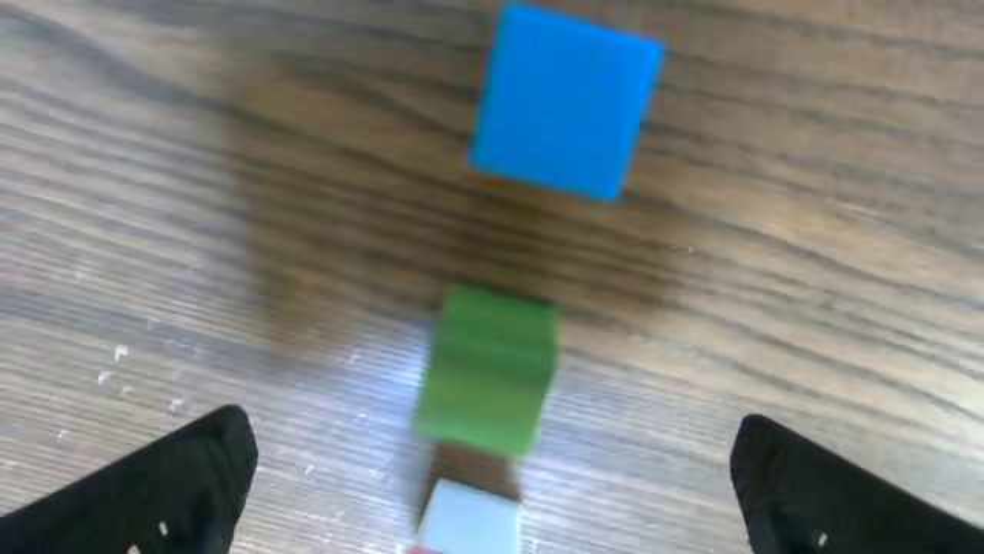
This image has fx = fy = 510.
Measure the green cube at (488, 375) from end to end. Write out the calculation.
Actual span ≈ 3.6 cm
Opposite edges: (471, 444), (509, 295)
Apparent span = √((509 − 471)² + (444 − 295)²) = 154 px
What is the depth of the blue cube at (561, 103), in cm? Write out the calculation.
Actual span ≈ 2.6 cm
Opposite edges: (486, 83), (640, 125)
Apparent span = √((640 − 486)² + (125 − 83)²) = 160 px
Distance from the camera = focal length × actual span / apparent span = 510 × 2.6 / 160 = 8.3 cm
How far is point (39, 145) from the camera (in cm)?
11.7
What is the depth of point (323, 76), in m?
0.108
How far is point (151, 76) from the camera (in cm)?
11.0
